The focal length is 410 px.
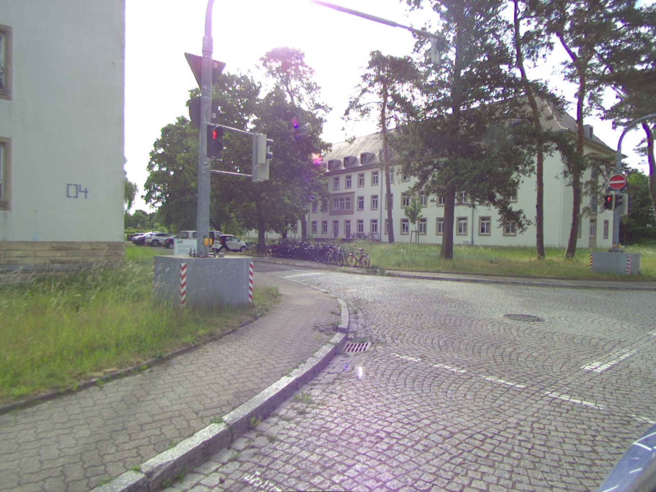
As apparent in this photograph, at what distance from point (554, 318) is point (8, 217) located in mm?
15718

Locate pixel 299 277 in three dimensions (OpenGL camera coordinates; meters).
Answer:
(-1.06, -1.15, -15.35)

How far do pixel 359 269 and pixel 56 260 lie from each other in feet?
38.8

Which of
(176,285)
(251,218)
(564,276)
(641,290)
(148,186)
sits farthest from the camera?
(148,186)

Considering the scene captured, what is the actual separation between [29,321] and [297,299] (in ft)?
17.0

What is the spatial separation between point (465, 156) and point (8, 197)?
1919 cm

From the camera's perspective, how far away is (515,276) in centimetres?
1614

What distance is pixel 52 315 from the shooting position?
5.72m

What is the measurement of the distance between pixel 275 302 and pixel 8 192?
415 inches

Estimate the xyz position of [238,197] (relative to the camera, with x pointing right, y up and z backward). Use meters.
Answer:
(-5.89, 3.09, -26.49)

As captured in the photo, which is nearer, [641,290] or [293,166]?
[641,290]

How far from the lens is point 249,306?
7600mm

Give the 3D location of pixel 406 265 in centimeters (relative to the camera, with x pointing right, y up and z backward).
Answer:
(365, -90, -1916)

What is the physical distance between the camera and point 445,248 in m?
23.1

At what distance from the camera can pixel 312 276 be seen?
50.5ft

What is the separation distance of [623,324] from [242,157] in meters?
24.4

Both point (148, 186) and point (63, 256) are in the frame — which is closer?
point (63, 256)

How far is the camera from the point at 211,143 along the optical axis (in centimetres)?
729

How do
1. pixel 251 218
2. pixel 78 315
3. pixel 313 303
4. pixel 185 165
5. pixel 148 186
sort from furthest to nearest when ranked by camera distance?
pixel 148 186 > pixel 251 218 > pixel 185 165 > pixel 313 303 > pixel 78 315

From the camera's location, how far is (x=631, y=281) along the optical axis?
15394mm

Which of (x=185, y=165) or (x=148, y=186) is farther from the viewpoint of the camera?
(x=148, y=186)

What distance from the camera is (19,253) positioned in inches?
519

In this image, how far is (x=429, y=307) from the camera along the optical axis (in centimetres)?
905
